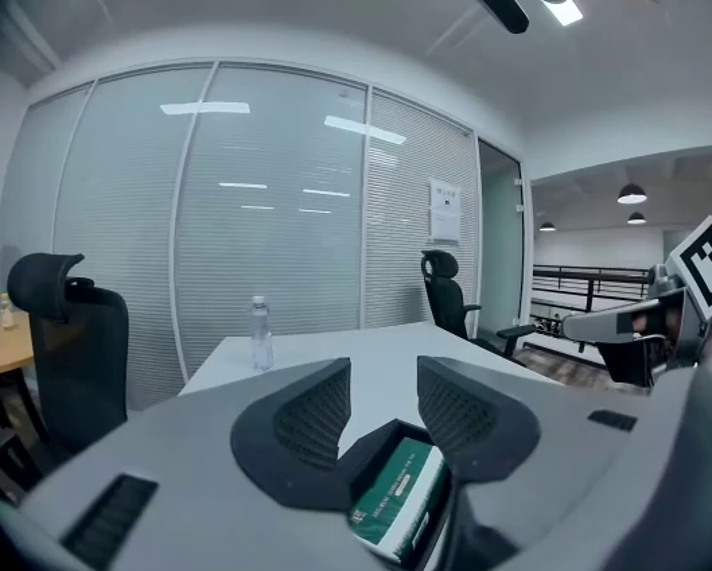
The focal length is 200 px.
Out of the spot at pixel (529, 349) and the spot at pixel (552, 212), closest to the camera is the spot at pixel (529, 349).
Looking at the spot at pixel (473, 151) and the spot at pixel (353, 220), the one further back is the spot at pixel (473, 151).
The distance between the lens and the spot at pixel (444, 80) is 1.26 m.
The camera depth at the spot at pixel (400, 202) is 1.28 m.
Looking through the camera, the spot at pixel (384, 103) is about 1.14 m away.
The spot at pixel (400, 202) lies at a distance from the spot at pixel (384, 103) of about 0.80 m.
